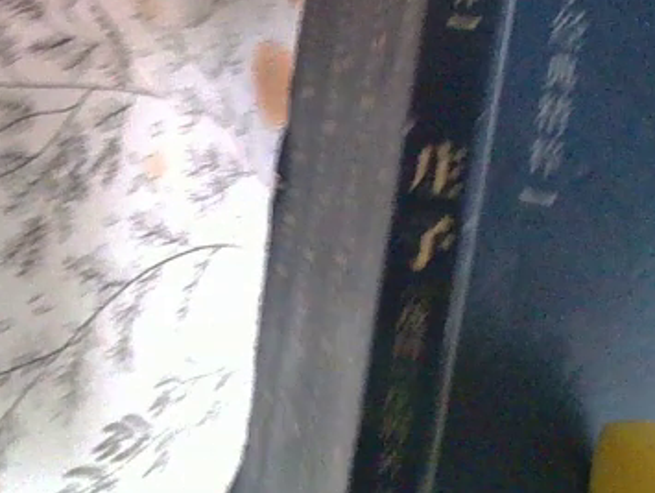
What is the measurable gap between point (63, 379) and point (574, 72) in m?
0.17

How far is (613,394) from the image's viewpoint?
9.9cm

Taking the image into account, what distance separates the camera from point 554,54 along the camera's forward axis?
0.09 metres

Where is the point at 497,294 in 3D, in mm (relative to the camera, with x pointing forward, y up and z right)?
(90, -6, 21)

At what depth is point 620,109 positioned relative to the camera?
0.09 metres

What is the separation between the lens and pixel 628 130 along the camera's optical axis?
0.09m

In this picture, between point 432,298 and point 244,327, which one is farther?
point 244,327

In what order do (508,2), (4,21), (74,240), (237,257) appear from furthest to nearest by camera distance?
(237,257) → (74,240) → (4,21) → (508,2)

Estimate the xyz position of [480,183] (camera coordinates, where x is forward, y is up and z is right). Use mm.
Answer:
(86, 8, 18)

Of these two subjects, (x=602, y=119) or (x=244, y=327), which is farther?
(x=244, y=327)

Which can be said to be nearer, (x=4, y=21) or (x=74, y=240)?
(x=4, y=21)

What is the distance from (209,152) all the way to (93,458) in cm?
11.8

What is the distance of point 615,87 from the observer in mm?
91

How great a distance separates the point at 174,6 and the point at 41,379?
0.454 feet

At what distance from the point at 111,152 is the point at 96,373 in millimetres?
70

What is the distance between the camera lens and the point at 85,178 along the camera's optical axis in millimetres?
216

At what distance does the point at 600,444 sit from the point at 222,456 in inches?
8.28

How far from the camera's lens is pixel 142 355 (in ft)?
0.79

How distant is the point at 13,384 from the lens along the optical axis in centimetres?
19.2

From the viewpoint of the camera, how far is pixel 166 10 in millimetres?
250

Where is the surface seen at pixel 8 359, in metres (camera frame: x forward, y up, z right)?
(0.190, -0.030, -0.086)

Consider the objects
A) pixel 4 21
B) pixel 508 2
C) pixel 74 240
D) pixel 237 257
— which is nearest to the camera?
pixel 508 2

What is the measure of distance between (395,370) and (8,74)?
5.95 inches
